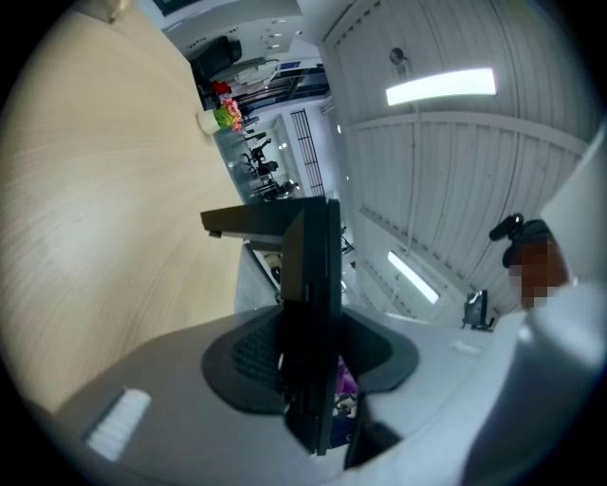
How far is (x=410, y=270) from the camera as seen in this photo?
1873 millimetres

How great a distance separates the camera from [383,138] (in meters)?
1.80

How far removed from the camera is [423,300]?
84.12 inches

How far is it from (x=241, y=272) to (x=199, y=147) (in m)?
1.95

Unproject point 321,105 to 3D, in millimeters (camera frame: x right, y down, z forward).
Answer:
(805, -6339, 5351)

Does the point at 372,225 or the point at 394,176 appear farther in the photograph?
the point at 372,225

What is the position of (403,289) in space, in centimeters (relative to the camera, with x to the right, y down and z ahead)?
(216.8, 113.9, 268.8)

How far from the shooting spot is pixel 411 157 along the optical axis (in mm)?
1526

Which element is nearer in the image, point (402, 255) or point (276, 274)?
point (402, 255)

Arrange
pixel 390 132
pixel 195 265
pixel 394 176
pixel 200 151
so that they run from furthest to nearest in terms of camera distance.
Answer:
pixel 394 176 → pixel 390 132 → pixel 200 151 → pixel 195 265

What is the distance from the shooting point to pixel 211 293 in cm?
27.6

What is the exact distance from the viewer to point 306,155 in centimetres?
634.6

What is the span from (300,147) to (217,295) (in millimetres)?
7322

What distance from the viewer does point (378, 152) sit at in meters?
2.05

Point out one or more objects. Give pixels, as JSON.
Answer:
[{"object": "phone", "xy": [318, 284]}]

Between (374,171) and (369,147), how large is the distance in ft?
1.47

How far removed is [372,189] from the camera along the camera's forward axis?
2.67 metres

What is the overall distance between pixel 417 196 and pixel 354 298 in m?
4.06
